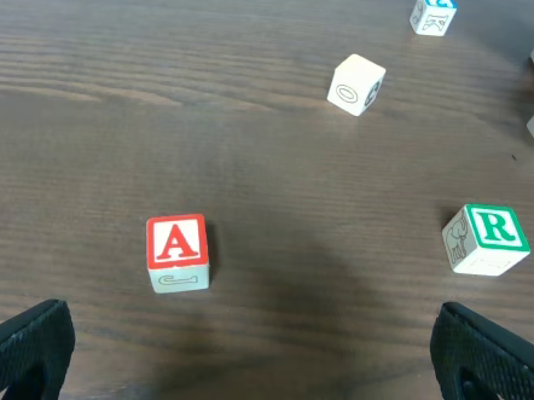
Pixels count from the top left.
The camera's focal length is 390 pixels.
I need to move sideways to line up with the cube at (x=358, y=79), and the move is 8.0 centimetres to the right.
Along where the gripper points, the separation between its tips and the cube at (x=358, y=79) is 22.4 centimetres.
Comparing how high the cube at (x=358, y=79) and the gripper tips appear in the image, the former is higher.
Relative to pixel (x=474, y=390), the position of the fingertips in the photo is higher.
